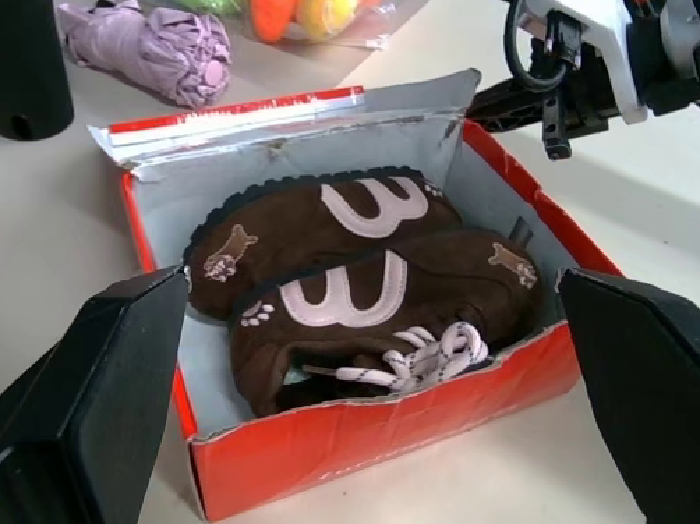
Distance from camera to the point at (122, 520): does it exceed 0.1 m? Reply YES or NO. NO.
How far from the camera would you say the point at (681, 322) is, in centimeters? The range from the camera to the point at (681, 322) is 7.3 cm.
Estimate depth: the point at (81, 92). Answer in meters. The range from the camera to the point at (81, 92) is 0.439 m.
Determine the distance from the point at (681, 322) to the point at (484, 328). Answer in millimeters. The straight-line distance between the point at (681, 322) and the point at (484, 328) is 176 mm.
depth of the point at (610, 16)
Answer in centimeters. The camera sees the point at (610, 16) at a depth of 27.5 cm.
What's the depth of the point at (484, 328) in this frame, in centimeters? Looking through the camera, the point at (484, 328) is about 24.7 cm away.
